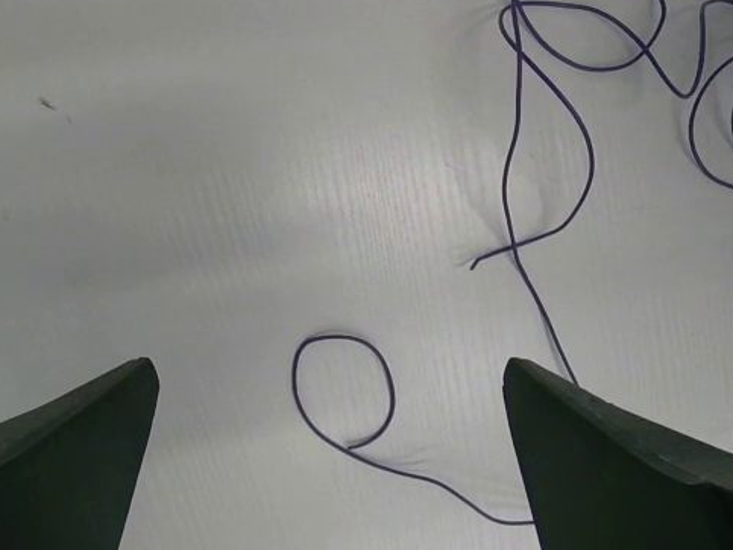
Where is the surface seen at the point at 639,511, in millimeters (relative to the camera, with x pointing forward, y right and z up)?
(85, 39, -34)

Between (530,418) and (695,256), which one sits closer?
(530,418)

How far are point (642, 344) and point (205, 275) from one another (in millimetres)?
221

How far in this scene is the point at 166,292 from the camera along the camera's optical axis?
262mm

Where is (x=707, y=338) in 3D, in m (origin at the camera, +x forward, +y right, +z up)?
(0.316, 0.177, -0.033)

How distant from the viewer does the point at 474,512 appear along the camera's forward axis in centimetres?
30.5

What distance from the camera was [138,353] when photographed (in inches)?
10.35

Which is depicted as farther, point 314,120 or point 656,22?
point 656,22

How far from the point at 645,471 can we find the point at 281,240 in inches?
8.07

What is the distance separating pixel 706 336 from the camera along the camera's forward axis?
12.42 inches

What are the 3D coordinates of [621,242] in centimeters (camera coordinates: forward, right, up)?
(30.0, 12.5, 1.6)

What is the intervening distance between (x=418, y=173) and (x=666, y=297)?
14.4cm

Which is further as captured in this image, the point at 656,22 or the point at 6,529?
the point at 656,22

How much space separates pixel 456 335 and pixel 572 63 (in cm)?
13.6

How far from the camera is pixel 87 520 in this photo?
0.346ft

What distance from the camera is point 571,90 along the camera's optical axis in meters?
0.284

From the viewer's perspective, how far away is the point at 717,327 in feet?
1.037

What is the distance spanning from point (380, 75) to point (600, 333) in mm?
166

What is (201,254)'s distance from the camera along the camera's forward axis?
263 millimetres

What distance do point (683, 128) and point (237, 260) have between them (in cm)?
22.3

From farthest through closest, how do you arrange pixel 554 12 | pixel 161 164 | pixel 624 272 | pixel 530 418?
pixel 624 272, pixel 554 12, pixel 161 164, pixel 530 418

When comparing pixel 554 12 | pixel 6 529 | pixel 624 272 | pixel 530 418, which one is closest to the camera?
pixel 6 529

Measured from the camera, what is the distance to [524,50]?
27.8 cm
